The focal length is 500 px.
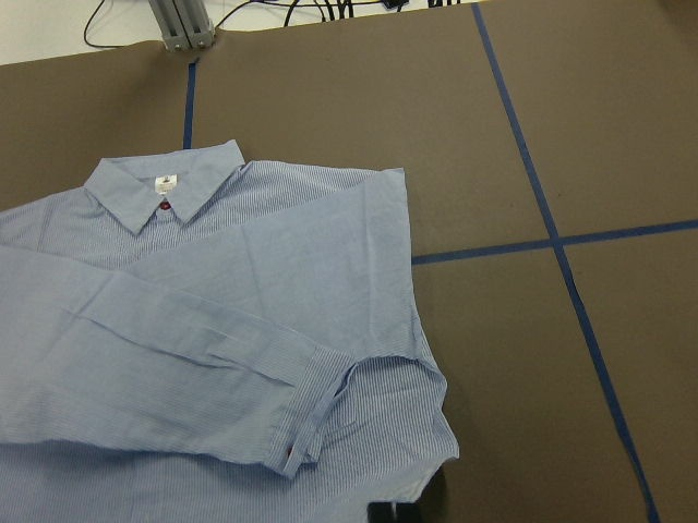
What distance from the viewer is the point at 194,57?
698mm

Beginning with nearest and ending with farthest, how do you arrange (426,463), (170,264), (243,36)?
1. (426,463)
2. (170,264)
3. (243,36)

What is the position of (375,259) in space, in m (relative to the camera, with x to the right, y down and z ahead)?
(0.026, 0.000, 0.517)

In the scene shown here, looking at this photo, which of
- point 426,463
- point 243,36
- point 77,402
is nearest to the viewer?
point 426,463

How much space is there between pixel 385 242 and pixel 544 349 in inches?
7.25

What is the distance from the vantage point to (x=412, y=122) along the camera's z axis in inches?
24.27

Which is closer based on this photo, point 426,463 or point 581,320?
point 426,463

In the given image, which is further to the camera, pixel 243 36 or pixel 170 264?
pixel 243 36

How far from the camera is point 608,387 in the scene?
44.8 cm

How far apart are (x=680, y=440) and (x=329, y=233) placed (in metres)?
0.367

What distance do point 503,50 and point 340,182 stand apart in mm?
301

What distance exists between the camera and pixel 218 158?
1.977 ft

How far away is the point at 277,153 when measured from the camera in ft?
1.990

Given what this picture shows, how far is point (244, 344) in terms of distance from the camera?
18.84 inches

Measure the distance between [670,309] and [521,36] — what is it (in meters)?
0.409

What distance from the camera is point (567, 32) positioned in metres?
0.676

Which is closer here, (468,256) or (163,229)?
(468,256)

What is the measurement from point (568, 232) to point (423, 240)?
151 millimetres

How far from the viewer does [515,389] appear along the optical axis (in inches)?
17.80

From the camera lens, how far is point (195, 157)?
1.991 feet

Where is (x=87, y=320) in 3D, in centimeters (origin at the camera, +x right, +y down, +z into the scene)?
(-26.0, 6.1, 50.0)

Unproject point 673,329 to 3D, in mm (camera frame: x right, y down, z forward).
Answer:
(301, 65, 469)

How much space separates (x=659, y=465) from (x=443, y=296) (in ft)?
0.746
